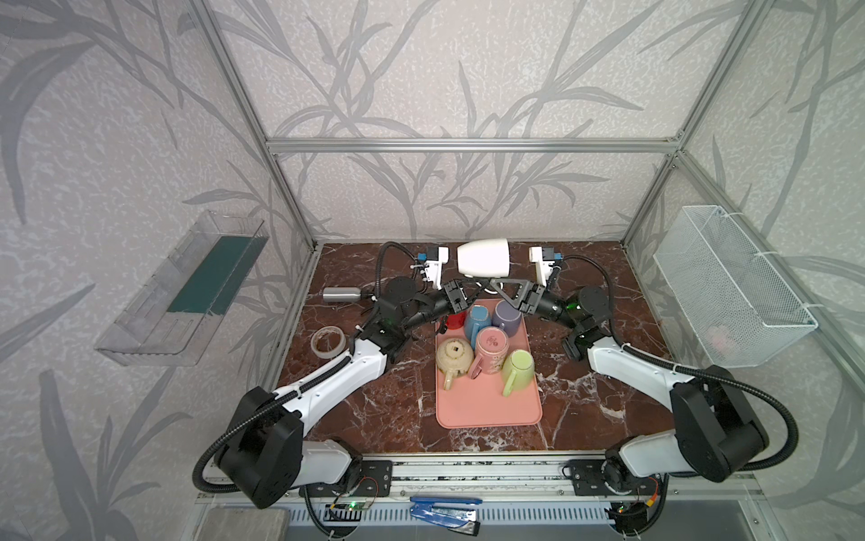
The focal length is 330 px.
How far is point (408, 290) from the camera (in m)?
0.590
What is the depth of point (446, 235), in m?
1.271
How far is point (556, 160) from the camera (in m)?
1.035
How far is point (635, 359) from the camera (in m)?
0.552
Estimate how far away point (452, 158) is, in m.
1.027
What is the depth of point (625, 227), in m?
1.239
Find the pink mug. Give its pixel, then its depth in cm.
(492, 340), 85.6 cm
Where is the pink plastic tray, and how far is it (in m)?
(520, 341), 0.982 m
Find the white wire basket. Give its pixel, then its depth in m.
(719, 304), 0.817 m
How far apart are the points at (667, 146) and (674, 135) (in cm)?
3.5
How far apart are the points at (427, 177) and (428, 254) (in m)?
0.483
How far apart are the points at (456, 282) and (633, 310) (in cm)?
70.2
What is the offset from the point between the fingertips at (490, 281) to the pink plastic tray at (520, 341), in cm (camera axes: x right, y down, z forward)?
11.7, 18.6, 27.6
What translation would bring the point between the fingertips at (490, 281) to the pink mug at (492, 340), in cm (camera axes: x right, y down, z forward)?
2.0, 15.7, 15.0
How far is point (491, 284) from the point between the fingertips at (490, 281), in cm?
1.1
